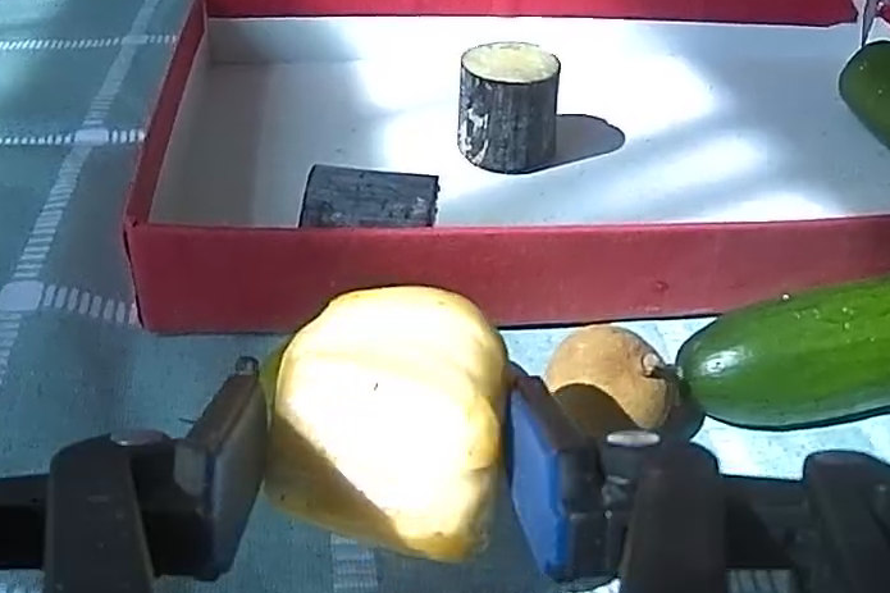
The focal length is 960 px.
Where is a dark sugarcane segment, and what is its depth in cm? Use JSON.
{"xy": [507, 117], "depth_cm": 30.5}
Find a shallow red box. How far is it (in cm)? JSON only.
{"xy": [721, 76], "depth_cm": 38.9}
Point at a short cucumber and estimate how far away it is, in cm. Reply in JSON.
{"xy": [856, 347], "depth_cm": 20.3}
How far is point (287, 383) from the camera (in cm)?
13.7
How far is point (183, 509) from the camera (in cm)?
9.7
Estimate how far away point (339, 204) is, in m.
0.237
